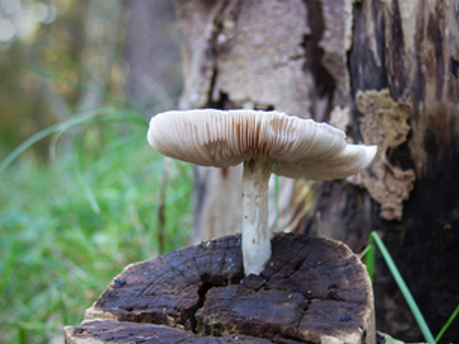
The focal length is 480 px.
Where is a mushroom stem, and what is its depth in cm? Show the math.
Position in the image: (255, 215)
Edges: (254, 273), (257, 159)
Span in the image = √((257 - 254)² + (273 - 159)²) = 114 px
Physical span ≈ 4.7 cm
Distance from the camera = focal length · physical span / span in the image = 480 · 4.7 / 114 = 19.8 cm
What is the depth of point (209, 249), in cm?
21.1
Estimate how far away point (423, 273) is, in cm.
23.6
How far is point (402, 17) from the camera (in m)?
0.218
